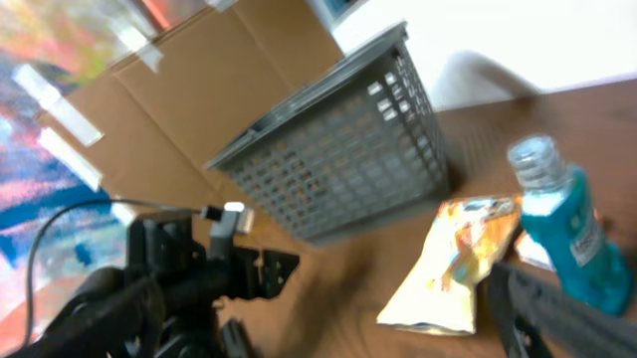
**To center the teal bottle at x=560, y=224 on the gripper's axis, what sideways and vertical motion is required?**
18.3 cm right / 6.0 cm down.

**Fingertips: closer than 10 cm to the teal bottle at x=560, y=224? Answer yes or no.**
No.

